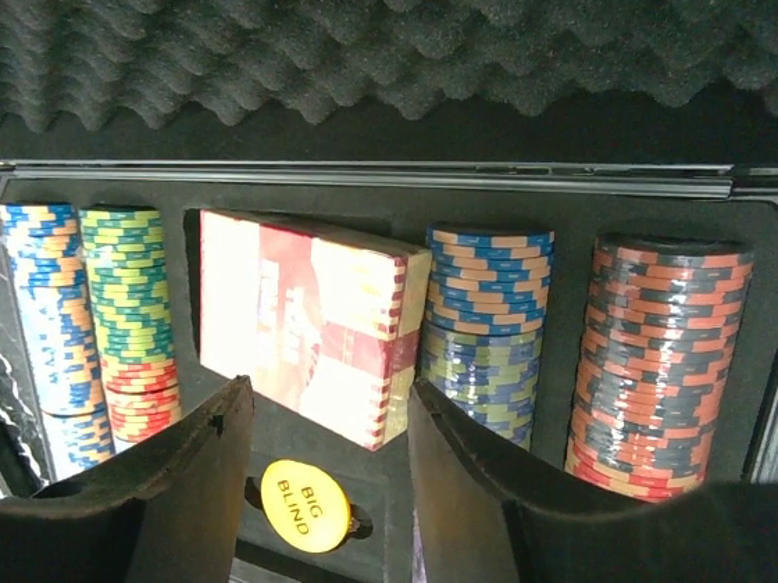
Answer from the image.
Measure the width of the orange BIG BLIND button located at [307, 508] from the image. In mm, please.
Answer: Probably around 49 mm.
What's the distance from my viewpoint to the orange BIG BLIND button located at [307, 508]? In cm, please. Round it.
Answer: Depth: 26 cm.
